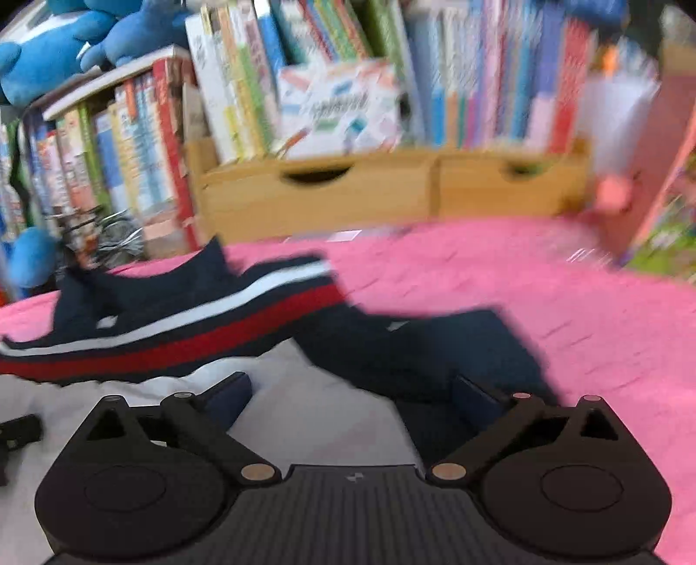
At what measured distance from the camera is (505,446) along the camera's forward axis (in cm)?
6.4

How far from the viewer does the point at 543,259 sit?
27.3 centimetres

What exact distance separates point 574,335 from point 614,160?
28.4 centimetres

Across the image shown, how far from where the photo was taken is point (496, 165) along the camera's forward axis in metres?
0.32

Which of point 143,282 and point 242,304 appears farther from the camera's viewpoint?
point 143,282

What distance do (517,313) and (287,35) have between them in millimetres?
370

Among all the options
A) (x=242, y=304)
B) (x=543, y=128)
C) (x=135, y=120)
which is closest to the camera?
(x=242, y=304)

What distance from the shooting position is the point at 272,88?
0.30 m

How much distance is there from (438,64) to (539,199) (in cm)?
19.8

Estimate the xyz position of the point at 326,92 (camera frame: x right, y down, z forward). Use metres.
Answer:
(-0.027, -0.196, 0.263)

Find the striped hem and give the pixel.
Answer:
(174, 335)

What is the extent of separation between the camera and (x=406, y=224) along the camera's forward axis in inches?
13.38

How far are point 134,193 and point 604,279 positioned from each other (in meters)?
0.51

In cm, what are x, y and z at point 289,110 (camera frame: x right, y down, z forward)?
(-6.2, -17.9, 26.7)

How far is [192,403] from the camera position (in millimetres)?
85

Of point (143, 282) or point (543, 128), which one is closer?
point (143, 282)

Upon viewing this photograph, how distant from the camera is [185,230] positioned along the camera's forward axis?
0.31 meters

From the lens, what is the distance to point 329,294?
0.615ft
